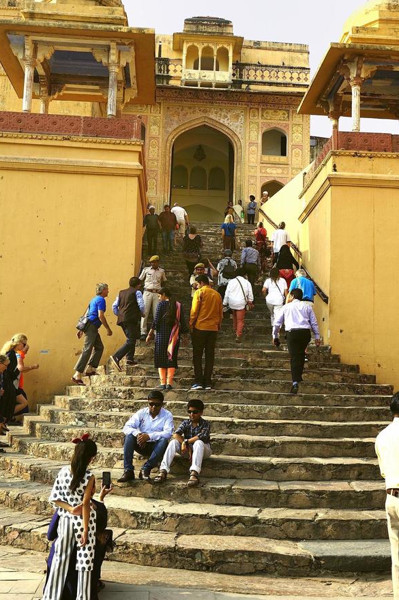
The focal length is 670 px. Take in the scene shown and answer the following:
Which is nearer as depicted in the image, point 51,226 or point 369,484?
point 369,484

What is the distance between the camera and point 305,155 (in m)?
24.7

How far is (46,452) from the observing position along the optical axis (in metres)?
7.56

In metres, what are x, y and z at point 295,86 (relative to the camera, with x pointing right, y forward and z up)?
(3.53, 24.41, 7.83)

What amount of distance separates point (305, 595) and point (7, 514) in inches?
116

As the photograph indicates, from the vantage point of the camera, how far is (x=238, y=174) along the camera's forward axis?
24191 mm

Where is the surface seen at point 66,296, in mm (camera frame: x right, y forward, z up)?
(-2217, 11174, 57)

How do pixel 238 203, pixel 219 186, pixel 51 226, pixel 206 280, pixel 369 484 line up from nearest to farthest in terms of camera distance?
1. pixel 369 484
2. pixel 206 280
3. pixel 51 226
4. pixel 238 203
5. pixel 219 186

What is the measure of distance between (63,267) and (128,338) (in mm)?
2549

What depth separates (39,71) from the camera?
45.9 feet

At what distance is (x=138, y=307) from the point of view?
959 centimetres

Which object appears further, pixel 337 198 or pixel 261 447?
pixel 337 198

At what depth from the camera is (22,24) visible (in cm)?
1202

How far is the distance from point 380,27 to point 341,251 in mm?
4894

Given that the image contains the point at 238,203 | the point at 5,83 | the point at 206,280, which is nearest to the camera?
the point at 206,280

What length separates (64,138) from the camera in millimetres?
11634

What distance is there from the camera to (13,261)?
11.2 meters

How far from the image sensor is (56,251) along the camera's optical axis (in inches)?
445

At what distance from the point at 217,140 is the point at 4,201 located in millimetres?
16631

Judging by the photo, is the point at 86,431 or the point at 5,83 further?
the point at 5,83

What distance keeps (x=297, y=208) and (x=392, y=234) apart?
4.21 metres

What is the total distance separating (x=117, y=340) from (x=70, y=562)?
6.46 metres

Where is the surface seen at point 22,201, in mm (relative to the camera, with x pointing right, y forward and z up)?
(-3022, 11406, 1686)
